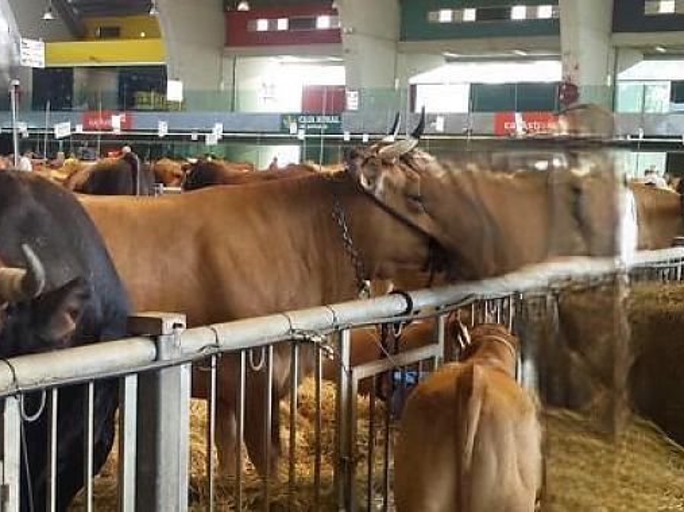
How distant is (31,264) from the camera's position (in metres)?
2.75

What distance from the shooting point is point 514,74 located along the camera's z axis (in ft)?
114

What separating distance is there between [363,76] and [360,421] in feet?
90.9

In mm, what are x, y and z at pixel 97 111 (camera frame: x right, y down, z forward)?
(-7805, -4639, 34605)

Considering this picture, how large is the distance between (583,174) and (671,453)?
2.52 metres

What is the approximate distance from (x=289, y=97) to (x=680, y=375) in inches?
1256

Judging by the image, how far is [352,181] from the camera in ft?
17.4

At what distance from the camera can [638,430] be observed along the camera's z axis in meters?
1.84

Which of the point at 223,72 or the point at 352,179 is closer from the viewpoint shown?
the point at 352,179

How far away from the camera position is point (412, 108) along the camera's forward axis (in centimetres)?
2765

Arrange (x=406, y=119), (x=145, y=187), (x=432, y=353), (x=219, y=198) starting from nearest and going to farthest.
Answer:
(x=432, y=353) < (x=219, y=198) < (x=145, y=187) < (x=406, y=119)

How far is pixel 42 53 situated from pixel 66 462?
9.88 meters

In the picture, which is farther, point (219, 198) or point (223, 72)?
point (223, 72)

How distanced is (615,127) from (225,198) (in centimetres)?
394

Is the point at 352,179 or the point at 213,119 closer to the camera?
the point at 352,179

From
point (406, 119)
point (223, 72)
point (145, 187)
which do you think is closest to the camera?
point (145, 187)

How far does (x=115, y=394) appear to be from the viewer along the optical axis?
3.62 m

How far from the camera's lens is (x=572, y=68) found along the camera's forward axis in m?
3.26

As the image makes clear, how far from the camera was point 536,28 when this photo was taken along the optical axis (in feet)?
108

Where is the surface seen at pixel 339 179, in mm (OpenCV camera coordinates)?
(-14, -374, 5369)

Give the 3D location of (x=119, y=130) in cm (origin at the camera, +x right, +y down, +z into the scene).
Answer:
(-545, -309, 2655)

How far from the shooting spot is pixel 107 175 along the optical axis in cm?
1025

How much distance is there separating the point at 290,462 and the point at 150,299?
147 centimetres
